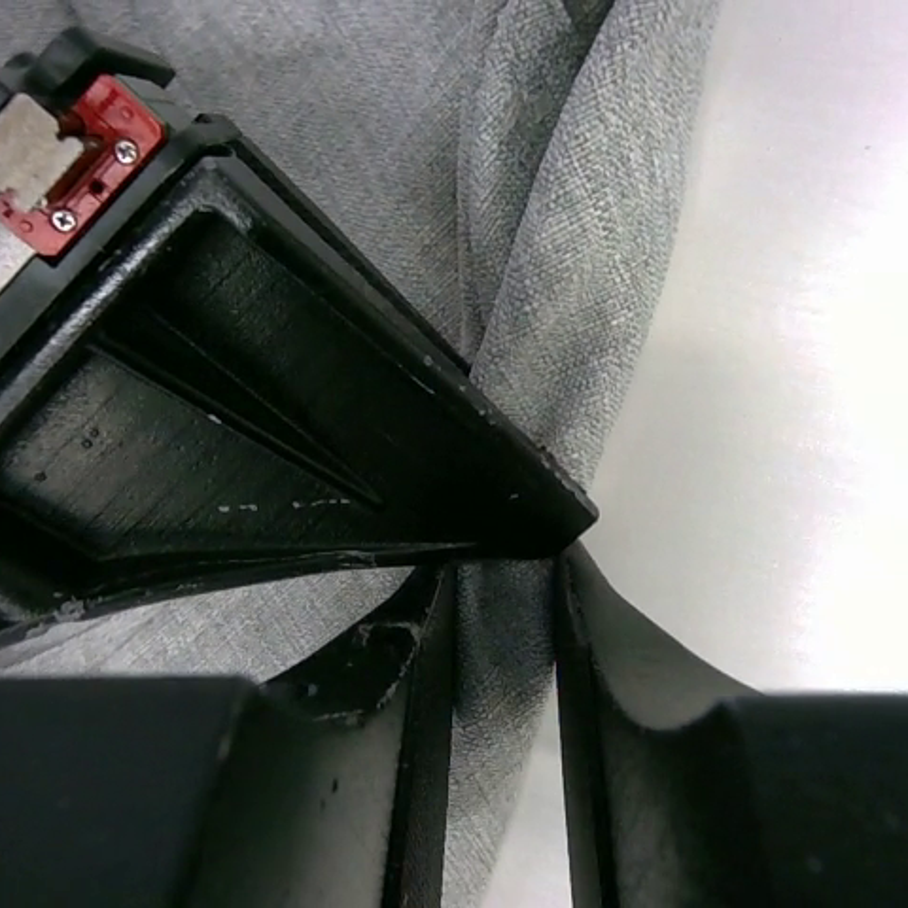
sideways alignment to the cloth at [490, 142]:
left: 2 mm
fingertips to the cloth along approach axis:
50 mm
